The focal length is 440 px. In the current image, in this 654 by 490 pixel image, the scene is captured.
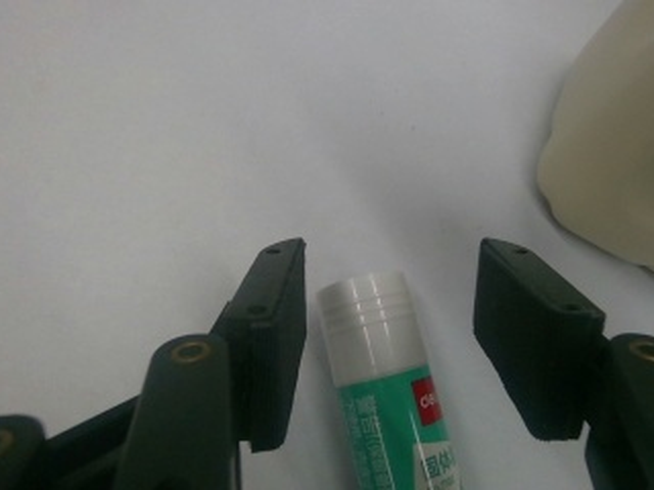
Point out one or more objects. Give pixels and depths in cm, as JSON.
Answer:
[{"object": "glue stick", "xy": [385, 378], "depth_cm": 11.2}]

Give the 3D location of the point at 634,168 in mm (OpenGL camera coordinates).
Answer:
(77, 19, -107)

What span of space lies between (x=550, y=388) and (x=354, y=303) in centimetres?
5.6

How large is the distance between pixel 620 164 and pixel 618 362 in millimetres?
68

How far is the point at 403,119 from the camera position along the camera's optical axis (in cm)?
15.5

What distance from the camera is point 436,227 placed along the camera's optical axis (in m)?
0.144

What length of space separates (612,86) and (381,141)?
0.069 m

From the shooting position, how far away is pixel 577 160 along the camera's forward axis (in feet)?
0.413

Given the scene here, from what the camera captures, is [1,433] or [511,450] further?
[511,450]

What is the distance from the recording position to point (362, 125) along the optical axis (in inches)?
5.99

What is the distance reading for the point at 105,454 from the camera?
0.063 m

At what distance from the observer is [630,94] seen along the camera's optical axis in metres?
0.107

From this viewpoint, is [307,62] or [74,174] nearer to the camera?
[74,174]

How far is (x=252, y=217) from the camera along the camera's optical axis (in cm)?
13.8

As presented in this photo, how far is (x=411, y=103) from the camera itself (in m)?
0.157

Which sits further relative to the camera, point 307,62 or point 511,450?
point 307,62

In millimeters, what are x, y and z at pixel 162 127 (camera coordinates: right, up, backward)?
(-52, 38, -143)

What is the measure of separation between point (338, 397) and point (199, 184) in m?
0.076
